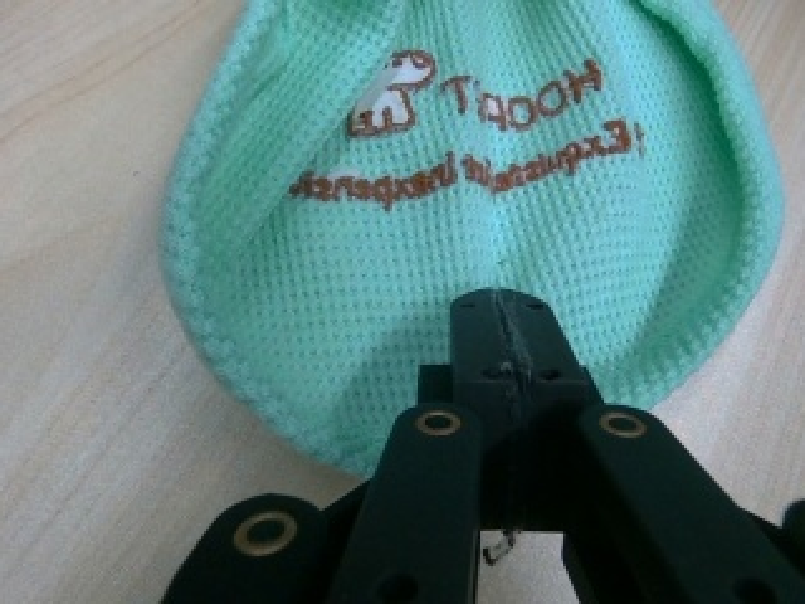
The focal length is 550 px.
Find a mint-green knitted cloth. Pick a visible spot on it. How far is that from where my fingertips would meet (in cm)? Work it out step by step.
Where the fingertips would meet: pixel (494, 338), depth: about 11.4 cm
Mint-green knitted cloth: pixel (441, 149), depth: about 10.3 cm
Ahead = object depth - fingertip depth = 10.3 - 11.4 = -1.1 cm
Right of the fingertips: about -1.1 cm
Down from the fingertips: about -3.6 cm
Total distance = sqrt(ahead^2 + right^2 + down^2) = sqrt((-1.1)^2 + (-1.1)^2 + (-3.6)^2) = 3.9 cm
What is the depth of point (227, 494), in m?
0.099
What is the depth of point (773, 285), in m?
0.132
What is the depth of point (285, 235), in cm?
9.7
